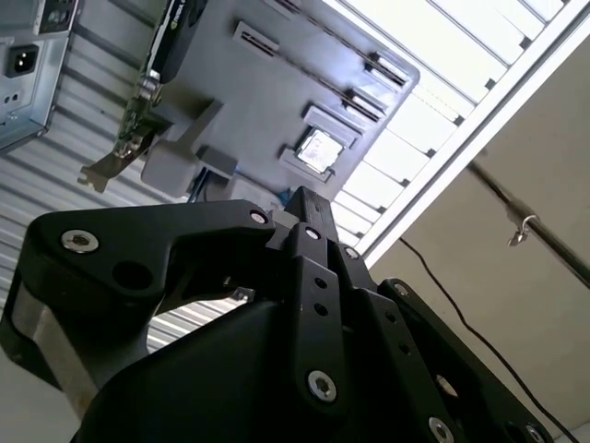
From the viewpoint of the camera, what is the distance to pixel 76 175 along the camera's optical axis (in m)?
0.39

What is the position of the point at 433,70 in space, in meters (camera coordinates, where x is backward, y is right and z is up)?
(-0.328, 0.127, 0.136)

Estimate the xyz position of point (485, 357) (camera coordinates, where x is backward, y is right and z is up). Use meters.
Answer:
(-1.735, 0.919, -0.657)

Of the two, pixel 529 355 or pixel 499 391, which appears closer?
pixel 499 391

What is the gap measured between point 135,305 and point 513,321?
191.0cm

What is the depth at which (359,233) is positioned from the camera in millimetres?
421

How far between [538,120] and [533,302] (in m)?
0.82

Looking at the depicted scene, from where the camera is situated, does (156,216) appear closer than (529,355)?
Yes

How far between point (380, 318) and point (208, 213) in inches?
2.07

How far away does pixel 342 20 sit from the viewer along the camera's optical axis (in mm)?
302

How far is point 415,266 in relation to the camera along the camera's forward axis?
57.02 inches

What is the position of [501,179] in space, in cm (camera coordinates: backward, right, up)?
(-128.2, 73.3, 14.6)

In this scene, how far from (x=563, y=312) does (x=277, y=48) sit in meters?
1.87

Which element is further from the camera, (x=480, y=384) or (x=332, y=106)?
(x=332, y=106)

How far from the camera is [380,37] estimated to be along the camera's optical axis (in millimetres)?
314

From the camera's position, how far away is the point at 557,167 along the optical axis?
1256 mm

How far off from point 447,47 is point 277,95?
155 millimetres

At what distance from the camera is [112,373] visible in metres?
0.06

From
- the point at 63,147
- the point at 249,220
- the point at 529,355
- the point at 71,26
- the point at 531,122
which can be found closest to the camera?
the point at 249,220

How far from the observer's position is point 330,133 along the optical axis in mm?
343

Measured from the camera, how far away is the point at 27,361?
75mm

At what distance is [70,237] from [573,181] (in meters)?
1.61

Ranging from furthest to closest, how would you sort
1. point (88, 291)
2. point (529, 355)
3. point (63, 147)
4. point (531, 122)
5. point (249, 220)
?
point (529, 355), point (531, 122), point (63, 147), point (249, 220), point (88, 291)
